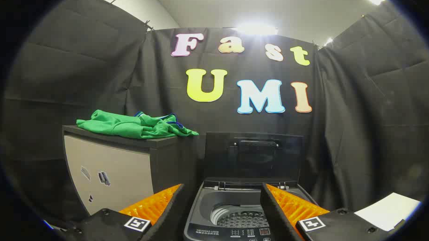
What's the distance from my viewpoint to the cabinet at (x=110, y=171) in centimetres? 28.0 cm.
Given the point at (x=179, y=31) and the point at (x=158, y=200), return the one closer to the camera. The point at (x=158, y=200).
the point at (x=236, y=106) further than 71 cm from cam
(Y/N) Y.
what is distance between the cabinet at (x=110, y=171) and the point at (x=175, y=104)
Use centimetres. 88.9 cm.
Going by depth from the camera, is the point at (x=238, y=160) the nearer one relative to the point at (x=280, y=89)? (Y/N) Y.
What distance separates the point at (x=175, y=104) from the camera in centimetres? 112.4 cm.
In three-dimensional space, how far apart are the point at (x=224, y=70) and the point at (x=238, y=160) in centimetres? 92.1 cm.
